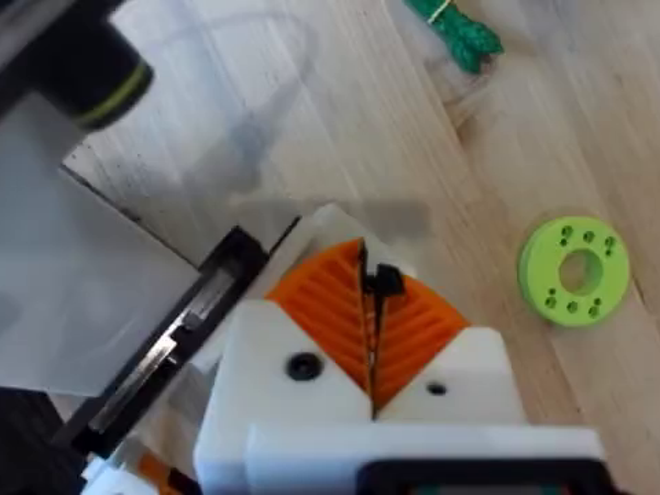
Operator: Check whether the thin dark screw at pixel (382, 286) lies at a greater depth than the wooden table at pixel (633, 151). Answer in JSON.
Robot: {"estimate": false}
